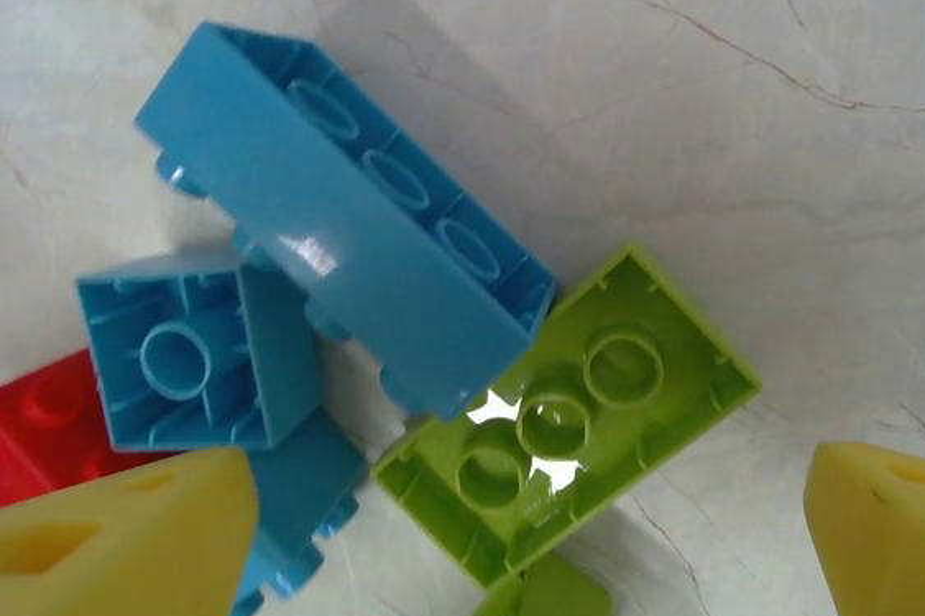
Input: Suppose a pointer is wrongly resting on the upside-down lime brick seen at (567, 422) instead of the light blue brick seen at (345, 217). To fix it, should it slide right or left in the picture?
Output: left
Input: From the camera's view, which side of the light blue brick seen at (345, 217) should you push, left or right, to slide it away from the upside-down lime brick seen at (567, 422)?
Output: right
Input: In a coordinate system for this image where y increases upward, would the upside-down lime brick seen at (567, 422) get a lower y value than the light blue brick seen at (345, 217)?
Output: yes
